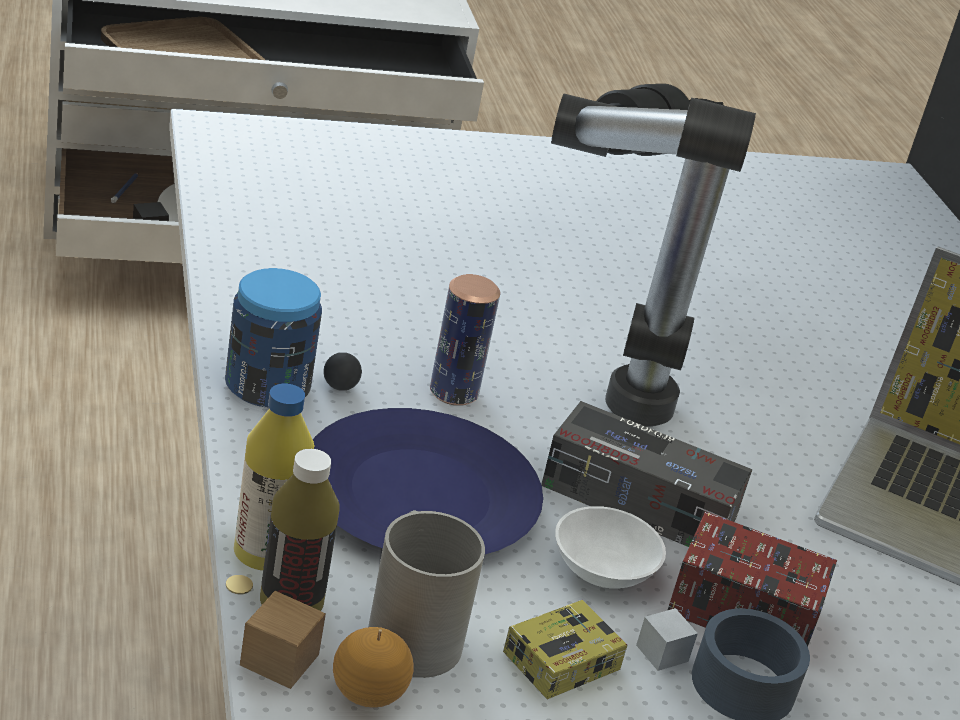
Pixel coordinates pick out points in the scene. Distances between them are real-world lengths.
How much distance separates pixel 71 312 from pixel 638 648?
5.452 feet

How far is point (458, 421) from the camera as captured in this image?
1.686m

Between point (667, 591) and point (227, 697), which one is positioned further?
point (667, 591)

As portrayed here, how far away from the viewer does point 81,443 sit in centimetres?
256.6

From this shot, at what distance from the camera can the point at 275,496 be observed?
138.6 cm

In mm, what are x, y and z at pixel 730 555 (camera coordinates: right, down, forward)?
(227, 177, 1504)

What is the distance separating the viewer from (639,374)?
5.755 feet

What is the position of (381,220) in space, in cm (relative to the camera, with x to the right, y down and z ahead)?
(-12.2, -17.2, 205.1)

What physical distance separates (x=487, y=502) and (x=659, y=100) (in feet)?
1.898

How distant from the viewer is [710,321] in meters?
1.985

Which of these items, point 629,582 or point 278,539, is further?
point 629,582

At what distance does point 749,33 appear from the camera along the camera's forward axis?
4.614 meters

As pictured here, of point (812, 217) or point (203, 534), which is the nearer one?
point (812, 217)

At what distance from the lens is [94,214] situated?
293.1 cm

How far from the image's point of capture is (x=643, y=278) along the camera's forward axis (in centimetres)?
204.5

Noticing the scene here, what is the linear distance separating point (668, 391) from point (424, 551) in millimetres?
448

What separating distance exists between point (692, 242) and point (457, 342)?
0.259 m
